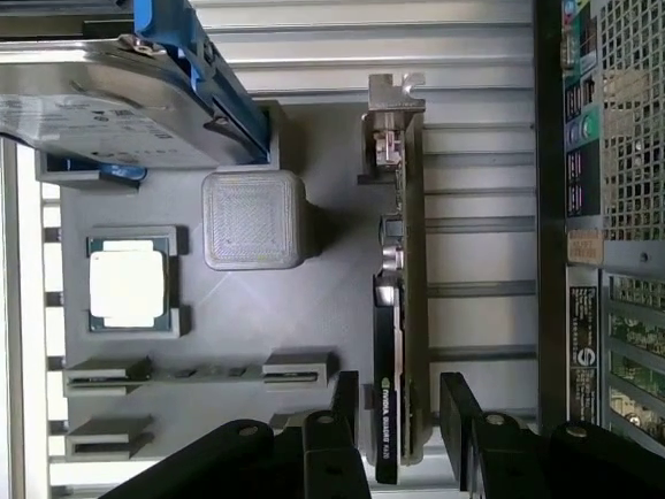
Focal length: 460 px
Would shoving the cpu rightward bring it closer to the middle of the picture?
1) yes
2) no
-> 1
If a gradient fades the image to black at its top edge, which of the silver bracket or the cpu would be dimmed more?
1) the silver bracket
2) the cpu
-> 1
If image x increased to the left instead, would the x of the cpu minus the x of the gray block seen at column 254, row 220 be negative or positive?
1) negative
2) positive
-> 2
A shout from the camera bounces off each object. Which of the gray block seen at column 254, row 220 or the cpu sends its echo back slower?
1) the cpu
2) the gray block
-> 1
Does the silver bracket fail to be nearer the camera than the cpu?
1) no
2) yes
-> 1
